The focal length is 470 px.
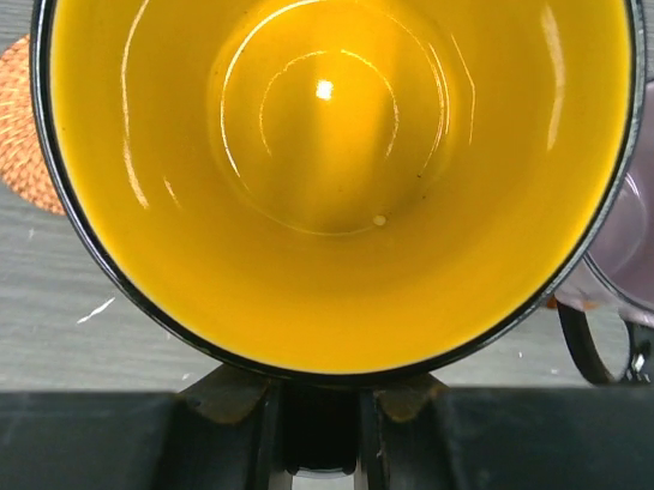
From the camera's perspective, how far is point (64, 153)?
76 mm

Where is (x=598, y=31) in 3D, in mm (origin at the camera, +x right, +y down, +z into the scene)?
(42, -33, 74)

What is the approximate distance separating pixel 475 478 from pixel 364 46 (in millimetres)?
120

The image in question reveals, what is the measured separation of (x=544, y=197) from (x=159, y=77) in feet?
0.263

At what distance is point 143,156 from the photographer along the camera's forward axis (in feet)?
0.318

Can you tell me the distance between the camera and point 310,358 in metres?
0.090

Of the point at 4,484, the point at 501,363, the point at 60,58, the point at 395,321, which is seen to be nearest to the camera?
the point at 4,484

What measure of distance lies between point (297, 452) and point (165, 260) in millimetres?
48

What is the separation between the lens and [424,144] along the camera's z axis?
14.0 cm

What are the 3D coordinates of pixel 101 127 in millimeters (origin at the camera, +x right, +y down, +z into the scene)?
(-40, -21, 84)

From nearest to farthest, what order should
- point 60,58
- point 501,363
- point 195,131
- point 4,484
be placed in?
1. point 4,484
2. point 60,58
3. point 195,131
4. point 501,363

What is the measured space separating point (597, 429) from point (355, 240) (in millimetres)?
109

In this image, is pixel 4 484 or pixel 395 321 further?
pixel 395 321

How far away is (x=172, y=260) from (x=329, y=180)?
6.2 centimetres

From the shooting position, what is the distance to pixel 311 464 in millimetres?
99

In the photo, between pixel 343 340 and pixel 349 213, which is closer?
pixel 343 340

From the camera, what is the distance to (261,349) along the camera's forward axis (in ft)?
0.297

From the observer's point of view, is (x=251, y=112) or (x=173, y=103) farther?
(x=251, y=112)

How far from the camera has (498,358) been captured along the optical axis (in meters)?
0.259

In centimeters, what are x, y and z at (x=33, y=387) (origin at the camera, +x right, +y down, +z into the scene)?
(-16.2, 7.9, 25.6)

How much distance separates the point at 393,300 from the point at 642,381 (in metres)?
0.134

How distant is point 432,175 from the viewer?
139 millimetres

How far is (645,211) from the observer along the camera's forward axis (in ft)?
0.797
